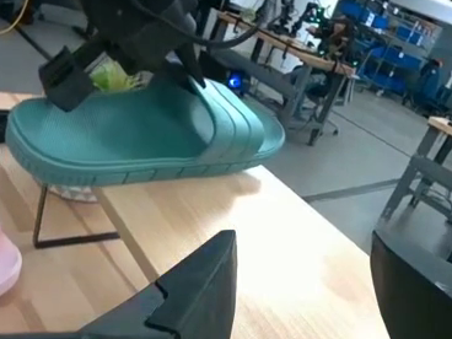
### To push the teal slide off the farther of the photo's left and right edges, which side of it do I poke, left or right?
Left.

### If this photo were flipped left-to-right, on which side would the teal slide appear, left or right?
Right.

